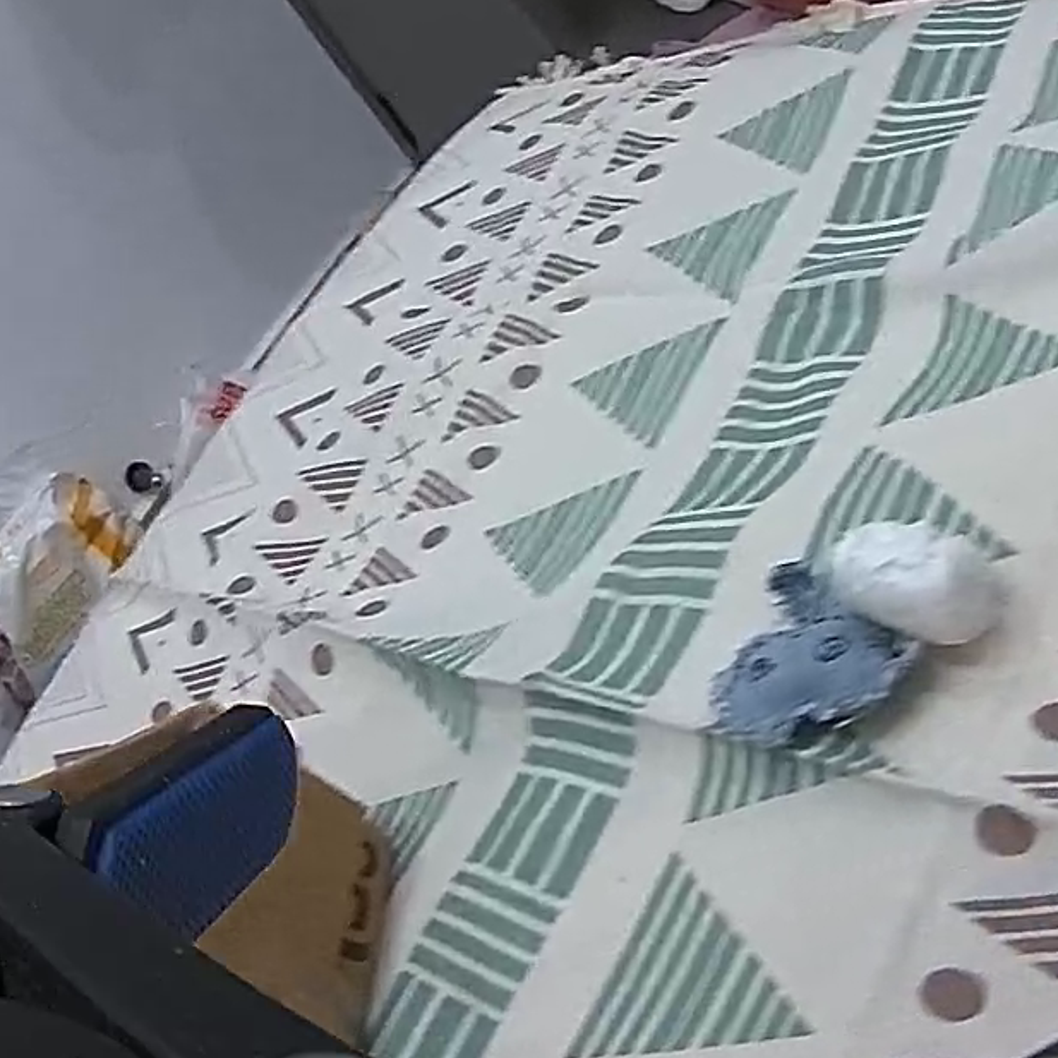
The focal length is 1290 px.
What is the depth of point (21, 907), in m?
0.069
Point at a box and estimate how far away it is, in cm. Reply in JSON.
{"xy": [307, 902], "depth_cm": 38.7}
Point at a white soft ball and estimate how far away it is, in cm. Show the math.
Position in the image: (916, 580)
Opposite edges: (891, 629), (939, 530)
Apparent span = sqrt((939 - 891)^2 + (629 - 530)^2) = 110 px
Actual span ≈ 3.1 cm
Depth = focal length * actual span / apparent span = 1290 * 3.1 / 110 = 36.4 cm
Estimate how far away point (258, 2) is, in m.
1.704
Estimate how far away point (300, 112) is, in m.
1.767
